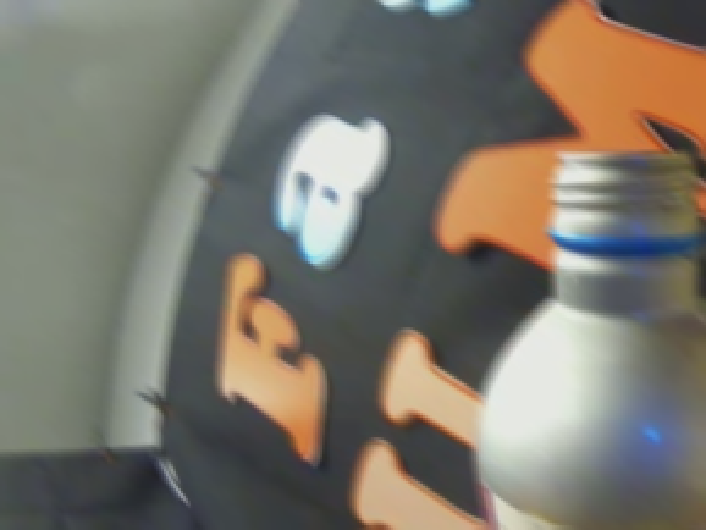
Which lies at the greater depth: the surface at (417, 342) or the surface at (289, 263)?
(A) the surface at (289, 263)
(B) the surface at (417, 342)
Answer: A
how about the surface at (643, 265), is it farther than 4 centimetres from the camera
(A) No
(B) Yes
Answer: B
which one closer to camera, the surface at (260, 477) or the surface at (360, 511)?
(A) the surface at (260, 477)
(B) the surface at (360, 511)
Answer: B
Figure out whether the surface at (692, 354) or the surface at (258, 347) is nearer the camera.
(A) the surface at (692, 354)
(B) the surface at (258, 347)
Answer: A
